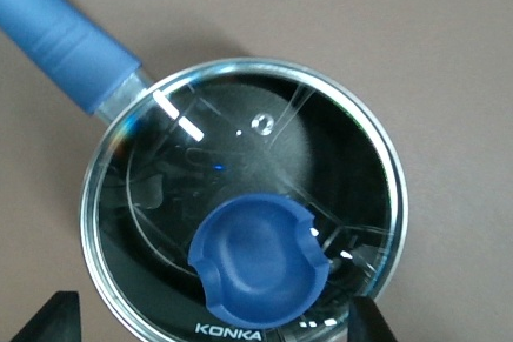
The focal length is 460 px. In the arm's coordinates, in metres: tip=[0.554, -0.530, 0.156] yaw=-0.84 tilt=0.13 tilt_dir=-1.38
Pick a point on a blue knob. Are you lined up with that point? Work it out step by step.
Blue knob: at (259, 255)
Going straight down, the gripper lands at: (211, 289)
Gap right in the picture: about 0.021 m
Gap up in the picture: about 0.012 m
Picture right, in the arm's axes = (cos(yaw), sin(yaw)) = (cos(-0.84), sin(-0.84)) = (0.667, -0.745)
Picture up, in the arm's axes = (-sin(yaw), cos(yaw)) = (0.745, 0.667)
Move = gap right * picture right + gap up * picture up = 0.021 * (0.667, -0.745) + 0.012 * (0.745, 0.667) = (0.023, -0.008) m
New position = tip + move = (0.554, -0.530) + (0.023, -0.008) = (0.577, -0.538) m
Length of the move = sqrt(0.023^2 + (-0.008)^2) = 0.024 m
Lined up (within 0.02 m)? 0.024 >= 0.02, so no
